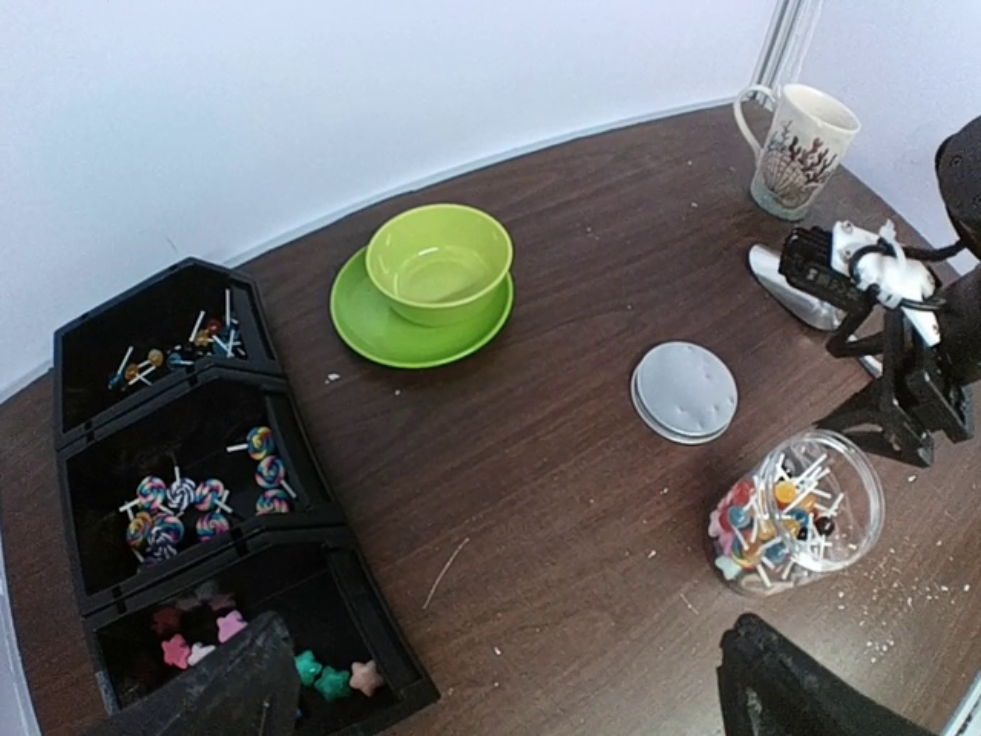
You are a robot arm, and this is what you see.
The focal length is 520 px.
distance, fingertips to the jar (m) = 0.24
